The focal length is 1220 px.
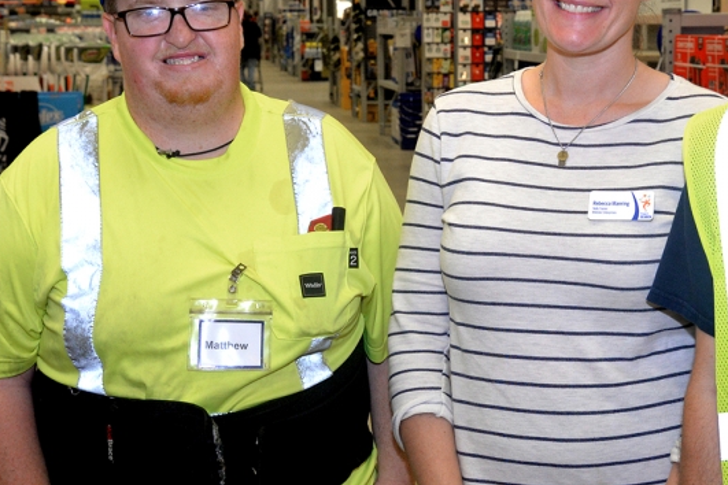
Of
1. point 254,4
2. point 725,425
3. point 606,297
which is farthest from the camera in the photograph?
point 254,4

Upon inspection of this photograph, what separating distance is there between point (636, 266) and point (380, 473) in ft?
1.75

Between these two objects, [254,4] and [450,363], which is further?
[254,4]

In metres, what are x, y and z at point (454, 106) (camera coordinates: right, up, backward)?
(0.14, 0.20, -1.81)

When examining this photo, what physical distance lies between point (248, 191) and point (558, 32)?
1.56 feet

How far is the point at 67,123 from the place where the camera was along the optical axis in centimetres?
172

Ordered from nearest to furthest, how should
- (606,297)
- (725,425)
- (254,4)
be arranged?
1. (725,425)
2. (606,297)
3. (254,4)

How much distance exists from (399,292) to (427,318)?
0.06m

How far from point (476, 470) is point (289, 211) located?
44 cm

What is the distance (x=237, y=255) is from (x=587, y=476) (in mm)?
550

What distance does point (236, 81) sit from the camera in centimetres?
172

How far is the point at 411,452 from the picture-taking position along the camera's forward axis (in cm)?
172

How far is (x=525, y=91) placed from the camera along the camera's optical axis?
1.78 m

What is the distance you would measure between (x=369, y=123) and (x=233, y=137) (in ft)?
51.5

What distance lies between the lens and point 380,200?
1.83 metres

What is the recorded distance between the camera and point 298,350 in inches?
65.3

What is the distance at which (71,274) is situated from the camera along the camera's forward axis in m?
1.62

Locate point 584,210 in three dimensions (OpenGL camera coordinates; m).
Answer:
(0.30, 0.04, -1.63)

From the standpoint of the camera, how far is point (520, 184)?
5.49 ft

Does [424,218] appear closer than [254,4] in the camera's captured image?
Yes

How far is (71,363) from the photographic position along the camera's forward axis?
5.50 ft

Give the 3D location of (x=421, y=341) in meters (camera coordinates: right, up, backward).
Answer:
(0.08, -0.14, -1.74)

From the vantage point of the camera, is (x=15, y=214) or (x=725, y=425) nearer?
(x=725, y=425)
